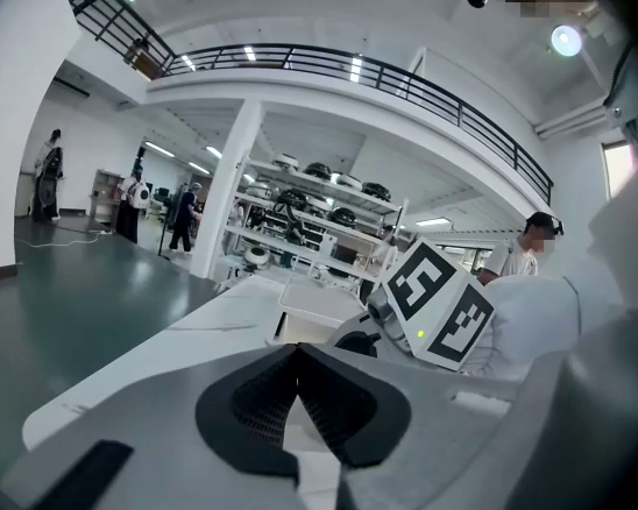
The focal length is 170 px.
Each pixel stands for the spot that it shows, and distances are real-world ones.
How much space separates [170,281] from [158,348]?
81.12 inches

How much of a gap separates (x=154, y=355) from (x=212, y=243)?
6.855ft

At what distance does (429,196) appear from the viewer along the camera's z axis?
3320 mm

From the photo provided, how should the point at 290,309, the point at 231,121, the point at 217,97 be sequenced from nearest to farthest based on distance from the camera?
the point at 290,309 < the point at 217,97 < the point at 231,121

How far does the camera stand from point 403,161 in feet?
8.21

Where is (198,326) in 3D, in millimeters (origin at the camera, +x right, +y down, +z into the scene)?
(-223, 137, 271)

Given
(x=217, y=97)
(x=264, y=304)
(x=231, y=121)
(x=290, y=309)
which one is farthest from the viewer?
(x=231, y=121)

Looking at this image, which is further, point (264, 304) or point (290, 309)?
point (264, 304)

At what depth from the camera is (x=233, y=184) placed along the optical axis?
74.23 inches

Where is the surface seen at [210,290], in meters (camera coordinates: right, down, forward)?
(-1.259, 0.422, 1.796)

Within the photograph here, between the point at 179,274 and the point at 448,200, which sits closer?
the point at 179,274

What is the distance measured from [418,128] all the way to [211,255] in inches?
116.76

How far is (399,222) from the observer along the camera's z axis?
1904 millimetres

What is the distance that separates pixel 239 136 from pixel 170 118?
284.3 cm

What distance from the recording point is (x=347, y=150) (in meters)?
2.89

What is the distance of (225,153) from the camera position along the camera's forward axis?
1.74 metres

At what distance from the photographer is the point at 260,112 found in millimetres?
1769

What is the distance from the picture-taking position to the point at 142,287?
1.26 m

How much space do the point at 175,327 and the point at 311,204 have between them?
1.87 metres

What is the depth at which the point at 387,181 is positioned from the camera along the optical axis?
3.33 m

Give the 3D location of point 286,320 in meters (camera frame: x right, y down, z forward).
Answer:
(-0.053, 0.112, 0.285)

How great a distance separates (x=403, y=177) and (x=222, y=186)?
9.856ft
